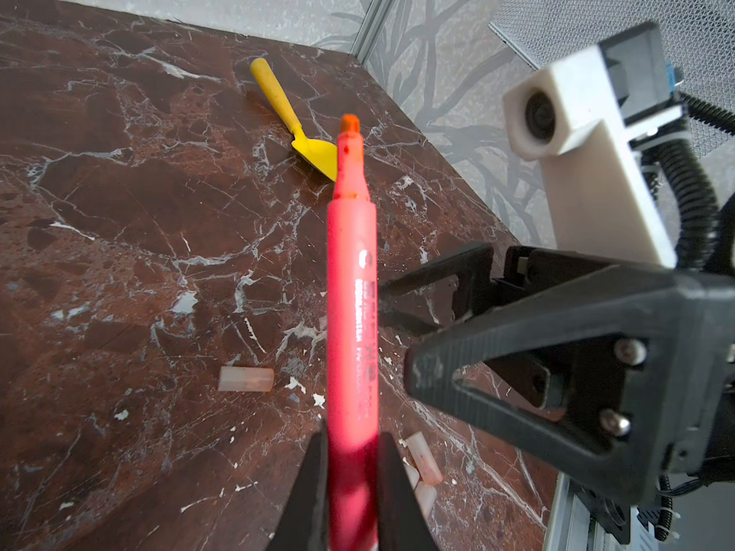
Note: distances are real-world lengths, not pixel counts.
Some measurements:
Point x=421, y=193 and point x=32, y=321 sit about 46.6 cm from each other.
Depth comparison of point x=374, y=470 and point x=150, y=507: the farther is point x=150, y=507.
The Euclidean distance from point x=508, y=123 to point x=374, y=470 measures 14.6 cm.
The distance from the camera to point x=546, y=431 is 9.9 cm.
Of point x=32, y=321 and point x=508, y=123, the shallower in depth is point x=508, y=123.
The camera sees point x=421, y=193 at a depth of 51.0 cm.
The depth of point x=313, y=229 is 34.1 cm.
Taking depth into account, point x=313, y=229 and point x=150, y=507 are 24.9 cm apart.
